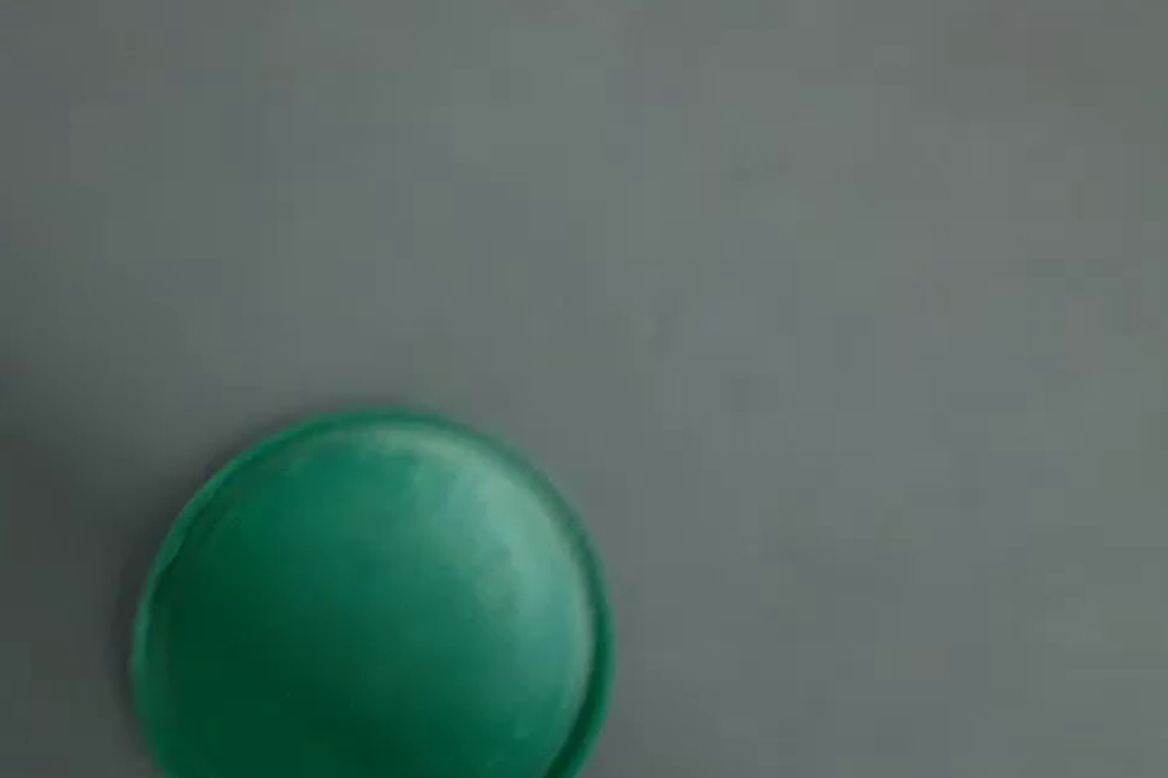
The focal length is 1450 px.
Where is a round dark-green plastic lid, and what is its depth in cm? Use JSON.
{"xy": [372, 649], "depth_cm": 27.0}
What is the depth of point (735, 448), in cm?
27.9
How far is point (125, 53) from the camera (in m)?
0.28
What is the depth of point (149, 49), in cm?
27.6
